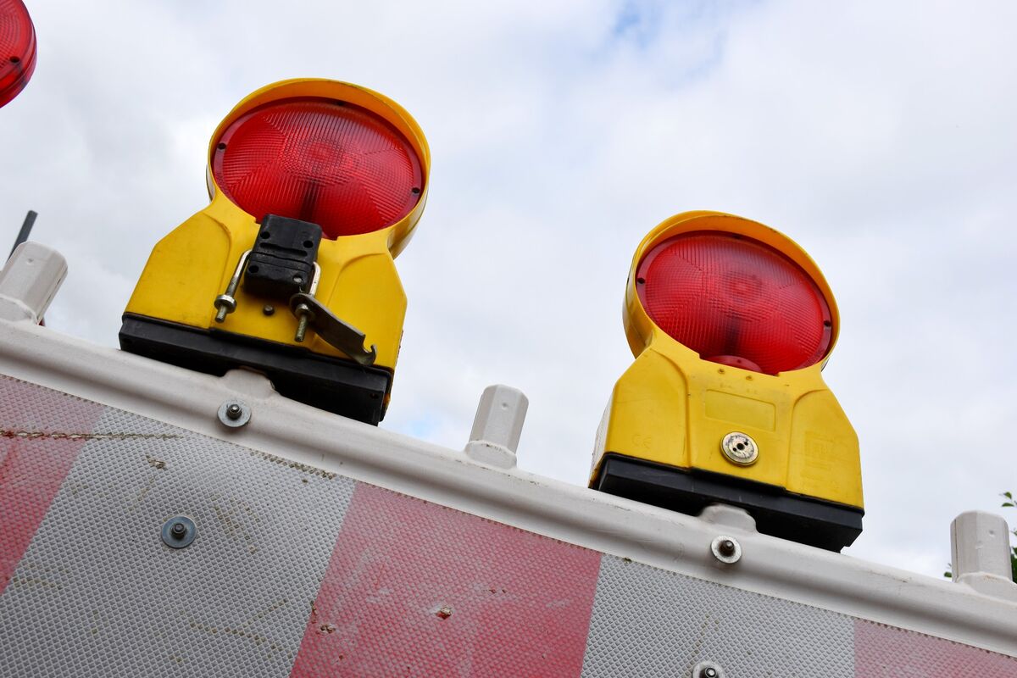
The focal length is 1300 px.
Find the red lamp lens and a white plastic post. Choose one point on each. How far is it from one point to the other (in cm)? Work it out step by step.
Red lamp lens: pixel (319, 166), depth: about 117.3 cm
White plastic post: pixel (497, 426), depth: about 105.8 cm
Offset across the image: about 27.9 cm
Depth offset = 117.3 - 105.8 = 11.5 cm
Straight-line distance = sqrt(offset across the image^2 + depth offset^2) = sqrt(27.9^2 + 11.5^2) = 30.2 cm
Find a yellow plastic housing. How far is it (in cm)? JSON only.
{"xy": [235, 232], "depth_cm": 111.0}
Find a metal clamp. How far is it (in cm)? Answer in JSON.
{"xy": [331, 329], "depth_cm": 105.1}
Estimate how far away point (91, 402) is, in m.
0.988
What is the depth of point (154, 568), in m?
0.930
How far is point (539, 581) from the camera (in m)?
0.977
